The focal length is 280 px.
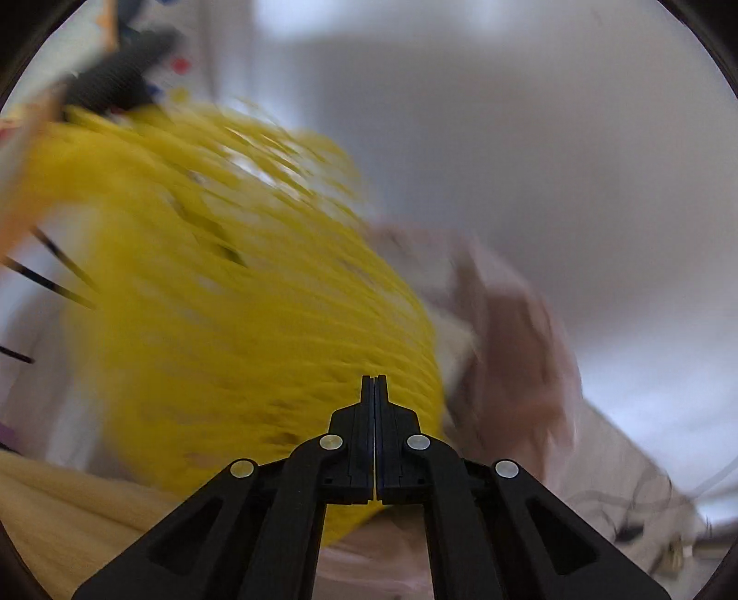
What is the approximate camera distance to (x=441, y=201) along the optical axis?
1.297 ft

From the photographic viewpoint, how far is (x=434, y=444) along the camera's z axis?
0.068 metres

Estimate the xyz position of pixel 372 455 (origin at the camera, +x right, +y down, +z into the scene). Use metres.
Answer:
(0.000, 0.038, 0.070)

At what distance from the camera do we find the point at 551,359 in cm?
18.0

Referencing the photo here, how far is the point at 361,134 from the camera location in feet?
1.289

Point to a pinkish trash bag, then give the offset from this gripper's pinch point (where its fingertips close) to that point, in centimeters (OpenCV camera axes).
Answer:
[512, 323], offset (10.7, -2.9, 7.1)

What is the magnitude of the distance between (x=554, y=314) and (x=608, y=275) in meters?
0.188

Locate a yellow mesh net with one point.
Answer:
(240, 296)

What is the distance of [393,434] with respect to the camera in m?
0.078

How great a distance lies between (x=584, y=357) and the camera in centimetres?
38.3

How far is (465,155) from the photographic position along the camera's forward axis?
0.315 meters

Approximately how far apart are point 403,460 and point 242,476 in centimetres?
4.1

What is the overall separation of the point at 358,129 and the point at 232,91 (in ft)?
1.404

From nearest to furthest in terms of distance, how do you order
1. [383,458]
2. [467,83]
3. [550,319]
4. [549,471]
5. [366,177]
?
[383,458], [549,471], [550,319], [467,83], [366,177]

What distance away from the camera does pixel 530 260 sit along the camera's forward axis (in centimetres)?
35.6

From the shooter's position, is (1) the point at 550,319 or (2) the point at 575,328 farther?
(2) the point at 575,328

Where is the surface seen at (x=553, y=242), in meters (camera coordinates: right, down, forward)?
(0.237, -0.094, 0.310)

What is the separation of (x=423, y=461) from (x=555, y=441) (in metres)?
0.143

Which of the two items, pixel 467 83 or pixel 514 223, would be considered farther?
pixel 514 223
